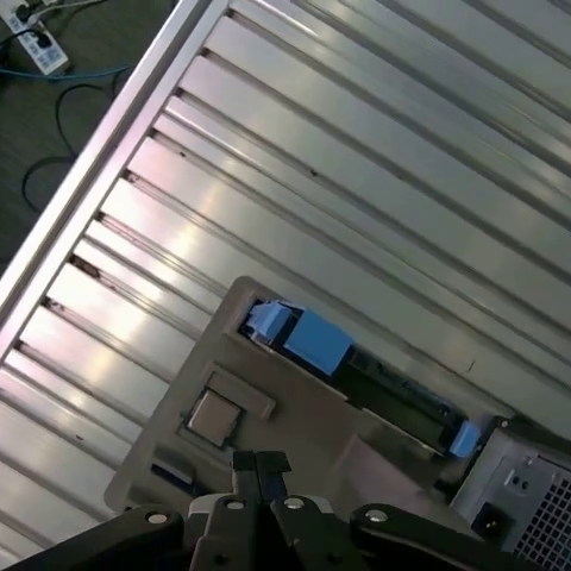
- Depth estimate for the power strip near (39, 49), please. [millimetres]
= 1212
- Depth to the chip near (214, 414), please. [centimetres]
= 35.6
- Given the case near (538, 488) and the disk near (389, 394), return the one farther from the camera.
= case
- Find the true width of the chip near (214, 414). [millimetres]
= 33
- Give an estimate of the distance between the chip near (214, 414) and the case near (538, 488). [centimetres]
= 22.9
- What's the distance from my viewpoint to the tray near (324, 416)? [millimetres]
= 367
